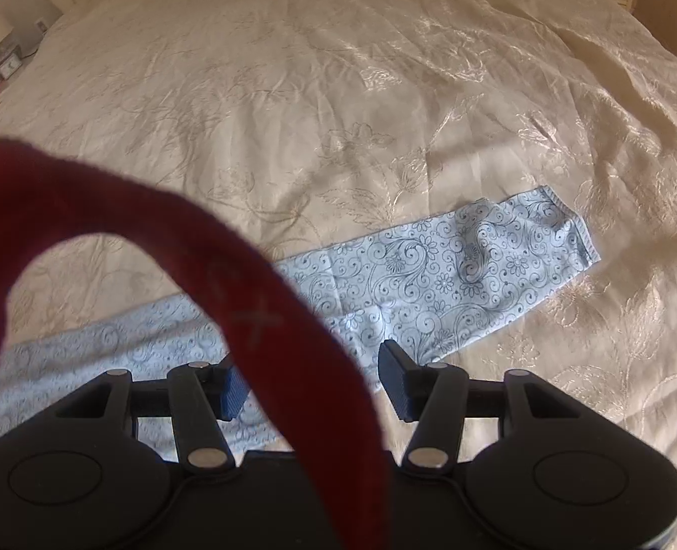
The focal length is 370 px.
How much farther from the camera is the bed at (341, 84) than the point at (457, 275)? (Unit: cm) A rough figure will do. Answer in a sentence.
Relative to the camera, the bed at (341, 84) is deeper than the point at (457, 275) by 12 cm.
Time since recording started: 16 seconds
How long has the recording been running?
16 seconds
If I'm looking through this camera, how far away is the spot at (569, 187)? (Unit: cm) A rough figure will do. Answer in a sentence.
The camera sees the spot at (569, 187) at a depth of 31 cm.
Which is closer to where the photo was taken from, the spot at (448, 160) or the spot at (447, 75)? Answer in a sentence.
Of the two, the spot at (448, 160) and the spot at (447, 75), the one nearest the camera is the spot at (448, 160).
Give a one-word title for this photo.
Fabric
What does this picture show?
A black gripper is held over a shiny cream embroidered cover with a light-blue swirl-patterned cloth lying on it, while a blurry red strip crosses the foreground.
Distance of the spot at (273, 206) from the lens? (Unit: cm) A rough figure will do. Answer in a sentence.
The camera sees the spot at (273, 206) at a depth of 36 cm.
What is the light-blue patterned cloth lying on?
It is lying on a cream embroidered cover.
